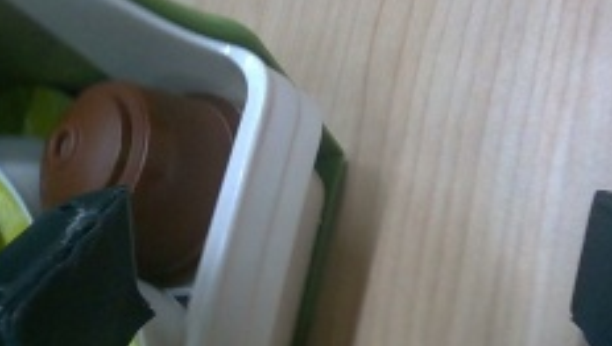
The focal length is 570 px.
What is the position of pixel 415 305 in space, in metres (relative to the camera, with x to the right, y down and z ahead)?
(0.029, 0.035, 0.152)

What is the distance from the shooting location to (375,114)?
192 mm

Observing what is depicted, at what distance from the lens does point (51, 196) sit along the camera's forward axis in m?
0.119

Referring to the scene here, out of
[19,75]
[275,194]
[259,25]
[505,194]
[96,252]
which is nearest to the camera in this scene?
[96,252]

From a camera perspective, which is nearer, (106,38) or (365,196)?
(106,38)

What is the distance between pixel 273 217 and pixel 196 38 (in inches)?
1.78

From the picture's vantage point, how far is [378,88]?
196mm

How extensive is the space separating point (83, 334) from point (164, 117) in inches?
2.44

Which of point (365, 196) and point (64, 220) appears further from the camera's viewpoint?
point (365, 196)

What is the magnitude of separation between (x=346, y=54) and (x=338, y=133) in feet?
0.110

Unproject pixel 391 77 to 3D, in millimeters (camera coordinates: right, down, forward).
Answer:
(28, -32, 193)

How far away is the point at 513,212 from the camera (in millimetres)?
141

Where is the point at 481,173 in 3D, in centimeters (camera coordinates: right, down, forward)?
(4.6, 0.0, 15.2)

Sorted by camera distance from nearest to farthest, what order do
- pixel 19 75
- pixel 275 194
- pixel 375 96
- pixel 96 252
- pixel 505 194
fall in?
pixel 96 252
pixel 275 194
pixel 505 194
pixel 19 75
pixel 375 96

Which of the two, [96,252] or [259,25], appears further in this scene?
[259,25]

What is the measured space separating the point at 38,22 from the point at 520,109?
12.4cm

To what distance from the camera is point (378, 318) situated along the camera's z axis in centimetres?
15.9

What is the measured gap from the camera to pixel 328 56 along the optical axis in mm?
225

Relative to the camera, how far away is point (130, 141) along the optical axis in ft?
0.407

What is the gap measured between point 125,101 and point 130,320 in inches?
2.19

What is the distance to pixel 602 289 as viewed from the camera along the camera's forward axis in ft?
0.299

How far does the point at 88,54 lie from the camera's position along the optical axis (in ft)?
0.497

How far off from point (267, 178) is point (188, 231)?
23mm
